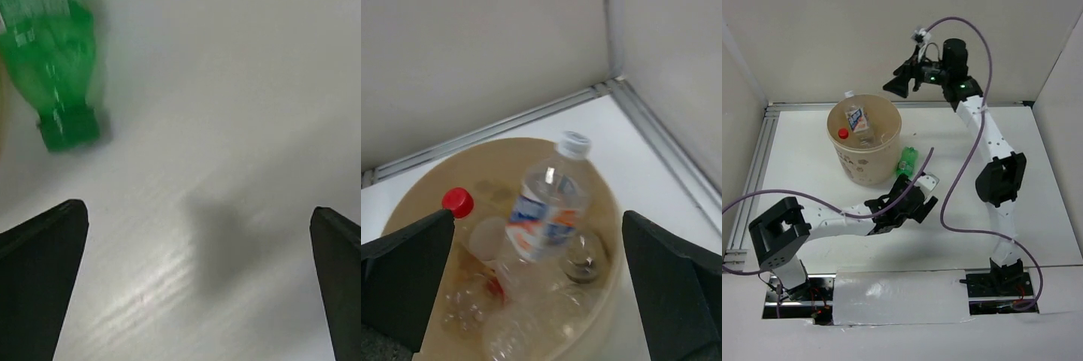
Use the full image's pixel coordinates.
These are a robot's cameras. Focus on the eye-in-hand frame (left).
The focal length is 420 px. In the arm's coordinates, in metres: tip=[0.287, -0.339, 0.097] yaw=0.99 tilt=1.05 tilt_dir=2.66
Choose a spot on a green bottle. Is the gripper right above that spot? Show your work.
Green bottle: pixel (31, 3)
Going straight down, the gripper lands at: (229, 222)
Error right in the picture ≈ -0.089 m
Error up in the picture ≈ 0.105 m
Picture right, in the arm's axes = (cos(yaw), sin(yaw)) = (cos(0.99), sin(0.99)) = (0.549, 0.836)
Picture up, in the arm's axes = (-sin(yaw), cos(yaw)) = (-0.836, 0.549)
Move = error right × picture right + error up × picture up = -0.089 × (0.549, 0.836) + 0.105 × (-0.836, 0.549) = (-0.137, -0.017) m
Target = tip + move = (0.287, -0.339) + (-0.137, -0.017) = (0.150, -0.356) m
Length of the move = √((-0.137)² + (-0.017)²) = 0.138 m
Lined up (within 0.02 m)? 0.138 ≥ 0.02, so no
